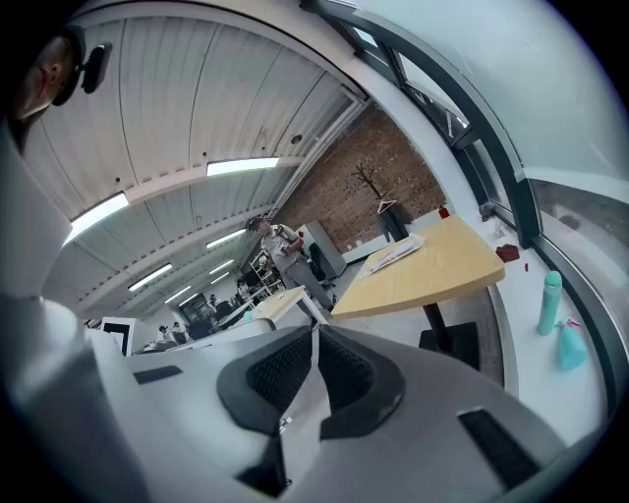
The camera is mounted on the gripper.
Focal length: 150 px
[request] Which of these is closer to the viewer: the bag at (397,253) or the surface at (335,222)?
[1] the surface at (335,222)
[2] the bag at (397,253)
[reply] [2] the bag at (397,253)
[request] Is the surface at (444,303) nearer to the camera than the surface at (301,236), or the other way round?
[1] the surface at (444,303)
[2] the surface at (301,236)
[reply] [1] the surface at (444,303)
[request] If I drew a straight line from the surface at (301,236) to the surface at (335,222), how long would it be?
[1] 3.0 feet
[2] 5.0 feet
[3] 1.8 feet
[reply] [1] 3.0 feet
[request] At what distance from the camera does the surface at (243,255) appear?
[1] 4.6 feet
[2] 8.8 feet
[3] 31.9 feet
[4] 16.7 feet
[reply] [4] 16.7 feet
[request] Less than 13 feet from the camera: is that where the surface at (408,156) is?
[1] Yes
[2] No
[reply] [1] Yes
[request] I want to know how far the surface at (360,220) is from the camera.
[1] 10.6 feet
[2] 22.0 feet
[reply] [1] 10.6 feet
